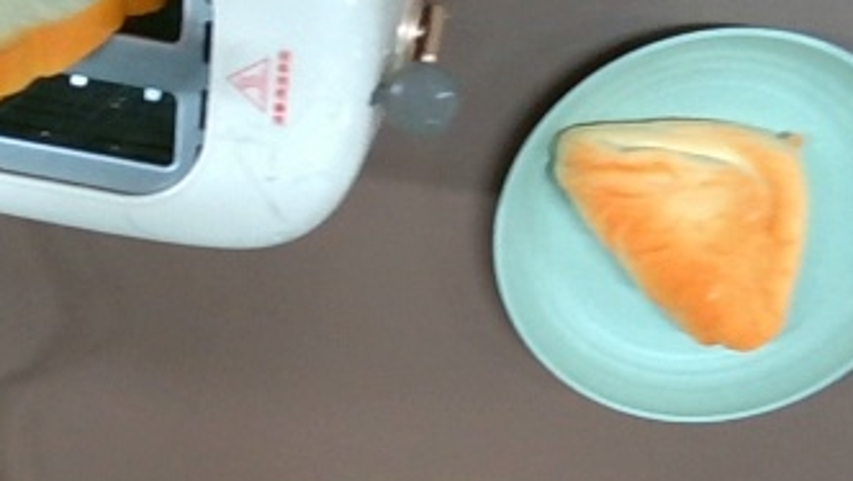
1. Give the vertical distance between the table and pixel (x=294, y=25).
0.162 m.
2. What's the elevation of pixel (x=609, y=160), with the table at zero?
0.034 m.
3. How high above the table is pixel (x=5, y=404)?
0.000 m.
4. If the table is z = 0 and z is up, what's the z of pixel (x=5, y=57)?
0.217 m.
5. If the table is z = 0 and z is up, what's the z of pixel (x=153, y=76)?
0.158 m.
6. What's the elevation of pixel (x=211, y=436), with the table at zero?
0.000 m.
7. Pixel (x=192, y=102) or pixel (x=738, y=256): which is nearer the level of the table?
Pixel (x=738, y=256).
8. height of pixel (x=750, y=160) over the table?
0.030 m.
